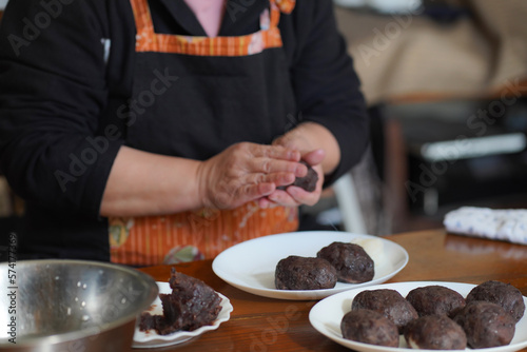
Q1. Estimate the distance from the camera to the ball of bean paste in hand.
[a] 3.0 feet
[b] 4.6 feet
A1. b

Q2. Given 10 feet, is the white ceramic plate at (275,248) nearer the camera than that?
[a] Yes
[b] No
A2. a

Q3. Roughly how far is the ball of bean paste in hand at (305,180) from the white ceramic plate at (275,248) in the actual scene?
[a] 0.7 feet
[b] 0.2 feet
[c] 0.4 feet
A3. c

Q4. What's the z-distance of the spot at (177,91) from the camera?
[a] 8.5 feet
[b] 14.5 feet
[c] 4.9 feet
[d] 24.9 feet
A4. c

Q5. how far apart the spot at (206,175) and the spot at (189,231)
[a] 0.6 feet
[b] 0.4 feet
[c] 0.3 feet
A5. b

